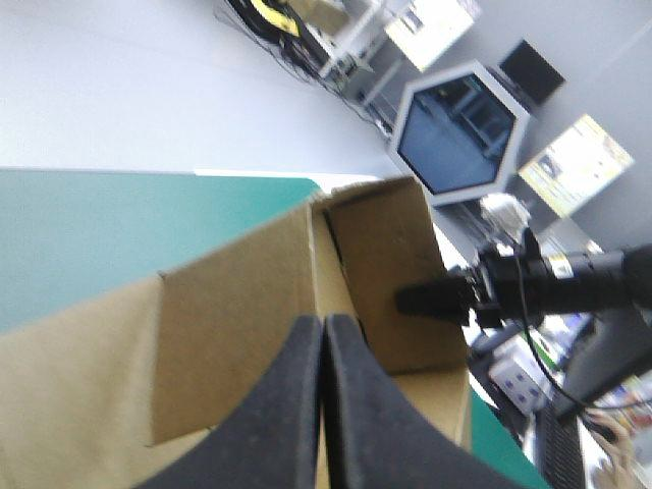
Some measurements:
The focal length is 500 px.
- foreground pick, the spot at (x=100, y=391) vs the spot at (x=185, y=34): the spot at (x=100, y=391)
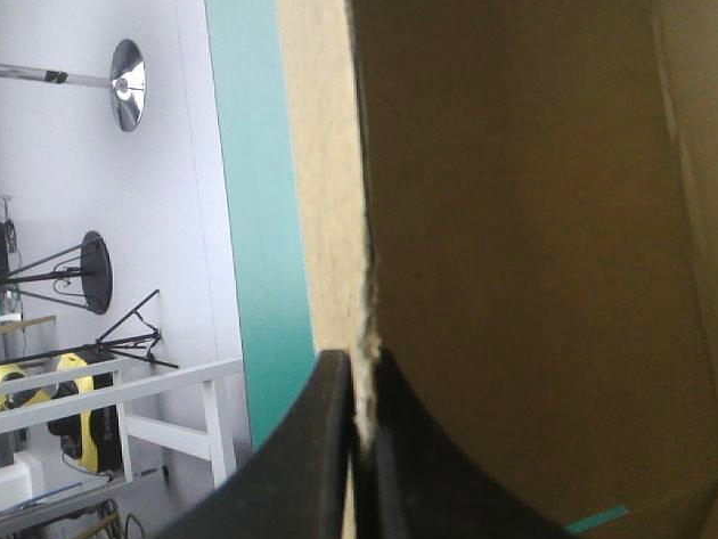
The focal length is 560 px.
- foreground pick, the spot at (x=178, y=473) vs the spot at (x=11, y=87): the spot at (x=178, y=473)
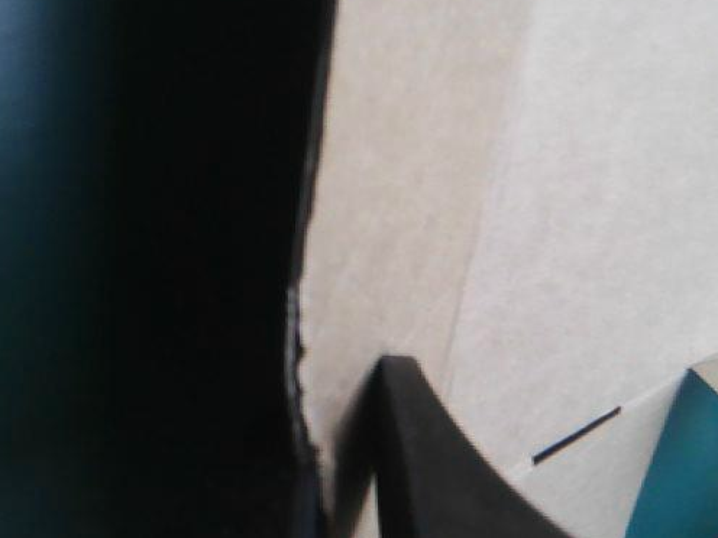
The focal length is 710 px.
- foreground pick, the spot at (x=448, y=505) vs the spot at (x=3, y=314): the spot at (x=448, y=505)
